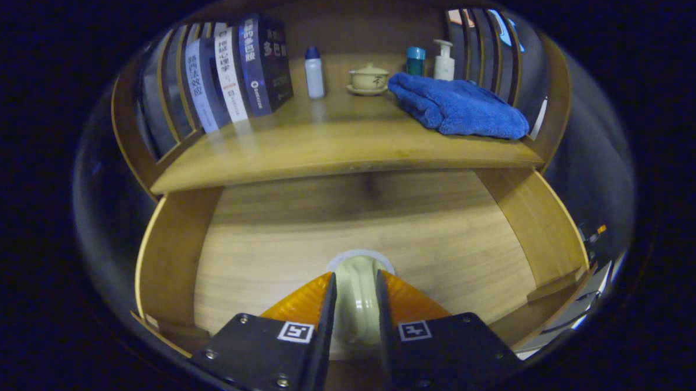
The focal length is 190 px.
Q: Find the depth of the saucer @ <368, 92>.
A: The depth is 31.1 cm.
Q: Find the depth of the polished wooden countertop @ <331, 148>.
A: The depth is 17.1 cm.
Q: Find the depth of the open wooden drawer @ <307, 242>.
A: The depth is 23.4 cm.
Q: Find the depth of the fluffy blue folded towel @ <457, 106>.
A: The depth is 15.9 cm.
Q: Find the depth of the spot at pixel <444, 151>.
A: The depth is 16.2 cm.
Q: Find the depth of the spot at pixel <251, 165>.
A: The depth is 16.2 cm.
